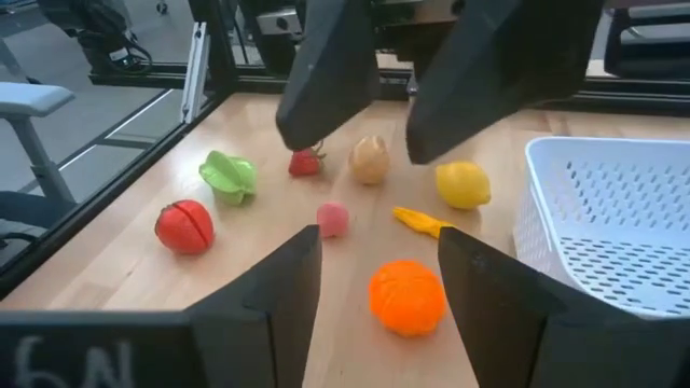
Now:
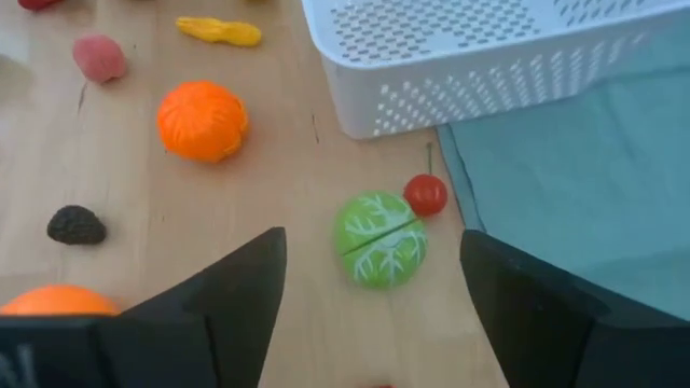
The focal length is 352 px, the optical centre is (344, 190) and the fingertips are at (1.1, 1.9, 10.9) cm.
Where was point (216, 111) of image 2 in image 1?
[428, 293]
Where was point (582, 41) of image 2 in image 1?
out of view
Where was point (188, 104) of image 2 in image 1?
[405, 278]
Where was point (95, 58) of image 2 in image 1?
[331, 220]
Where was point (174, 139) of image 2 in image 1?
[385, 304]
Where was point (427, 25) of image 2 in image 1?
[633, 274]
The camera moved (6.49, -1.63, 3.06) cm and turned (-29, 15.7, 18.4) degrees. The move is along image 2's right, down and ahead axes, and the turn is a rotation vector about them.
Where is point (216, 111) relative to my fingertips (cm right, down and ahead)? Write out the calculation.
In image 1: (428, 293)
Lens distortion: small
Without the rotation = (428, 293) rotated by (29, -15.7, -18.4) degrees = (328, 97)
Shift in x = 328 - 216 = 112 px
Pixels from centre = 328 - 344 = -16 px
Depth = (focal length * move right - pixels from centre * move ahead) / shift = (352 * 6.49 - (-16) * 3.06) / 112 = (2284.48 - (-48.96)) / 112 = 2333.44 / 112 = 20.8 cm
Right of the camera = (x - centre x) * depth / focal length = (216 - 344) * 20.8 / 352 = -7.6 cm
Down from the camera = (y - centre y) * depth / focal length = (111 - 190) * 20.8 / 352 = -4.7 cm
From the fingertips = (right, down, depth) - fingertips = (-7.6, -4.7, 20.8) - (1.1, 1.9, 10.9) = (-8.7, -6.6, 9.9) cm
Would closing now pinch that exact spot? no
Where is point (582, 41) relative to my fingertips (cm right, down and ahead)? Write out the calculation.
In image 1: out of view, so can't triangulate
Depth ~ 16.4 cm
Right of the camera ~ 11.3 cm
Down from the camera ~ -7.0 cm
From the fingertips = (right, down, depth) - fingertips = (11.3, -7.0, 16.4) - (1.1, 1.9, 10.9) = (10.2, -8.9, 5.5) cm
Would closing now pinch that exact spot? no
